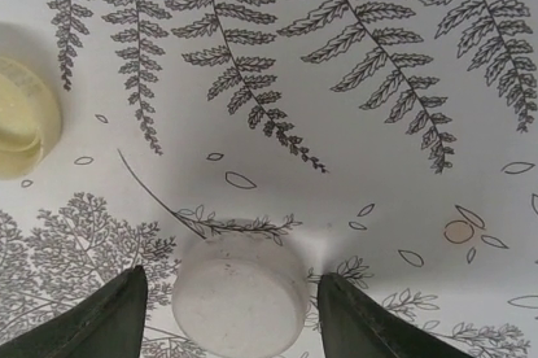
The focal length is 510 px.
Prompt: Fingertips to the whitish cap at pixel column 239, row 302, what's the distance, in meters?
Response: 0.007 m

